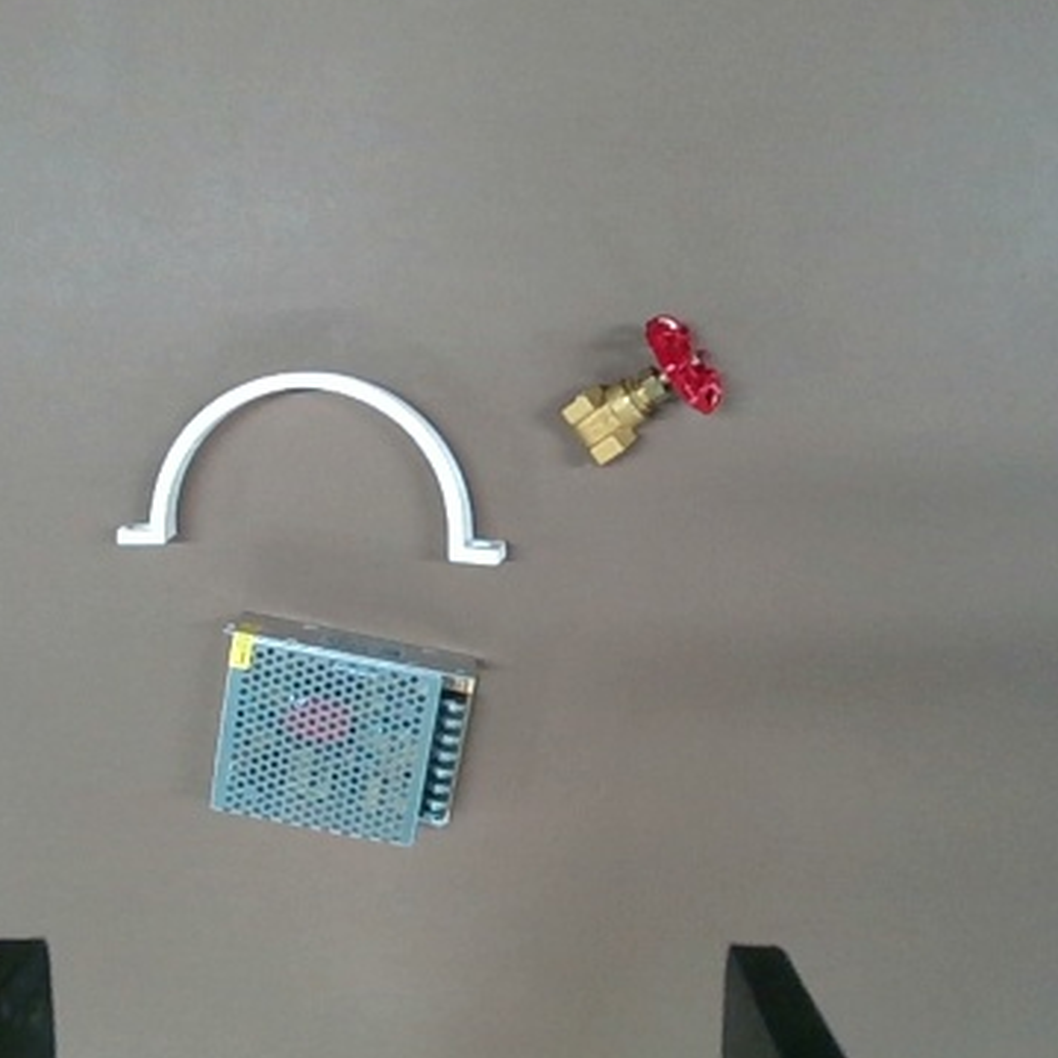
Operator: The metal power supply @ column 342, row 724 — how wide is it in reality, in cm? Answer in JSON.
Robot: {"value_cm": 12.5}
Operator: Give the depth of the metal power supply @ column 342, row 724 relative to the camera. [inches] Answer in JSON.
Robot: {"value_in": 23.1}
